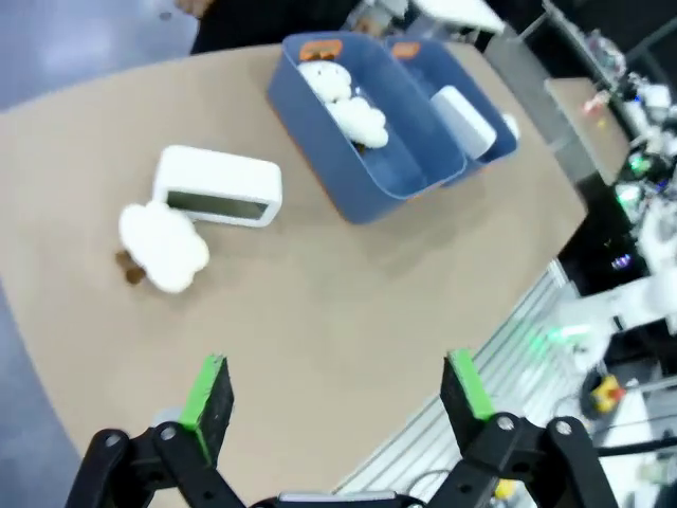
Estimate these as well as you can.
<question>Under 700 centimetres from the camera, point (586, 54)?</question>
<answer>yes</answer>
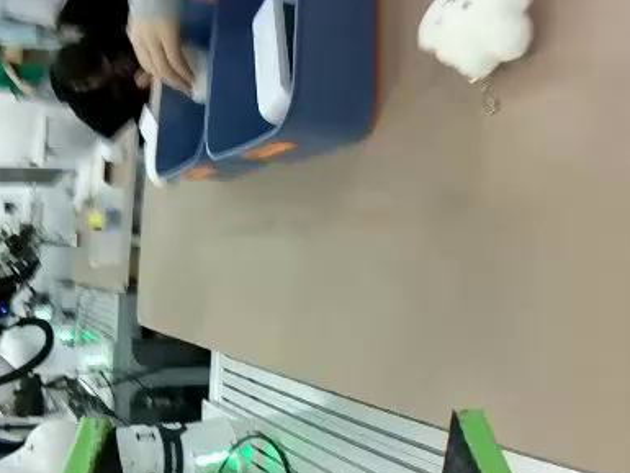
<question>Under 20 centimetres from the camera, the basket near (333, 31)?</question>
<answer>no</answer>
